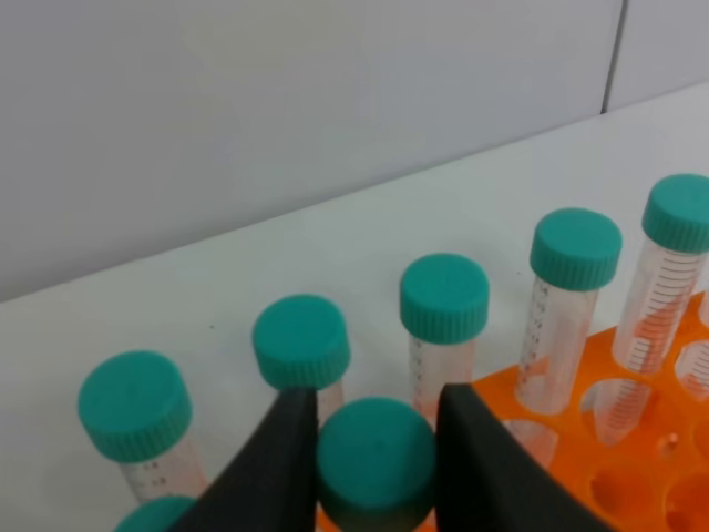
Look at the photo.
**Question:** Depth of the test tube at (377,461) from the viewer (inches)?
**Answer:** 4.2 in

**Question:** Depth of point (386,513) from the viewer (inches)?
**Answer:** 4.1 in

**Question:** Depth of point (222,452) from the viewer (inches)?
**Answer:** 10.6 in

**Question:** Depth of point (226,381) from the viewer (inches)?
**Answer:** 11.7 in

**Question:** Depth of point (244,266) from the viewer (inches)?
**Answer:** 14.0 in

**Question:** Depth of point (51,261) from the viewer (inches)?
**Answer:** 13.7 in

